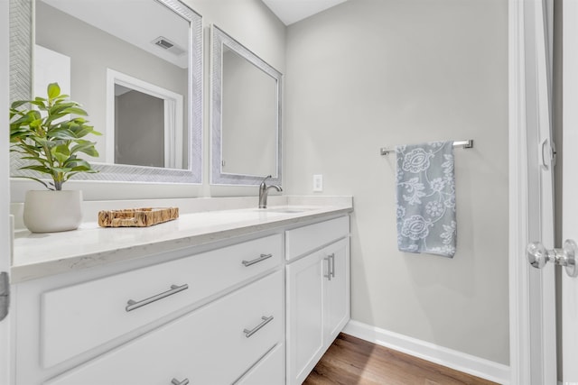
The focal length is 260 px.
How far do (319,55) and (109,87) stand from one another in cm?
147

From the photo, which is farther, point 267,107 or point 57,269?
point 267,107

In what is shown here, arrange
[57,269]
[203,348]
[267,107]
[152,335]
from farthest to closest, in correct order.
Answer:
1. [267,107]
2. [203,348]
3. [152,335]
4. [57,269]

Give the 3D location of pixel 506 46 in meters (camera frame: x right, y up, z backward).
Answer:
(1.15, 0.77, -1.36)

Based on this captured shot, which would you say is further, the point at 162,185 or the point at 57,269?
the point at 162,185

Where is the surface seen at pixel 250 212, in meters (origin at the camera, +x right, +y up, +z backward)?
(-0.22, -0.11, -1.48)

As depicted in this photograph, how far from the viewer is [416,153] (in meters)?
1.55

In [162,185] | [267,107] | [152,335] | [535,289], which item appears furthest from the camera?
[267,107]

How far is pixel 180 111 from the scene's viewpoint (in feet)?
4.49

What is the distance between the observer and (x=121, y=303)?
22.4 inches

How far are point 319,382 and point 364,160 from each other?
1.34 m

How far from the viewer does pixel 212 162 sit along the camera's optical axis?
154 cm

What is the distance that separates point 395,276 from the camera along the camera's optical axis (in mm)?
1669

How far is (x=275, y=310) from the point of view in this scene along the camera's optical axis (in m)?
1.05

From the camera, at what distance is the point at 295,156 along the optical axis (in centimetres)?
209

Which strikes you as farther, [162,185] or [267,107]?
[267,107]

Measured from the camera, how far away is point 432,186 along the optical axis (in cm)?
151

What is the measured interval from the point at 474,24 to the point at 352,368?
205 cm

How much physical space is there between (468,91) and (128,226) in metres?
1.79

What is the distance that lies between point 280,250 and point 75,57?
110 centimetres

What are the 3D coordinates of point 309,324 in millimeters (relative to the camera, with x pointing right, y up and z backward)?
(101, -654, -1281)

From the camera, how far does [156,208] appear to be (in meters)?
1.15

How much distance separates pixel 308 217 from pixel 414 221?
725mm
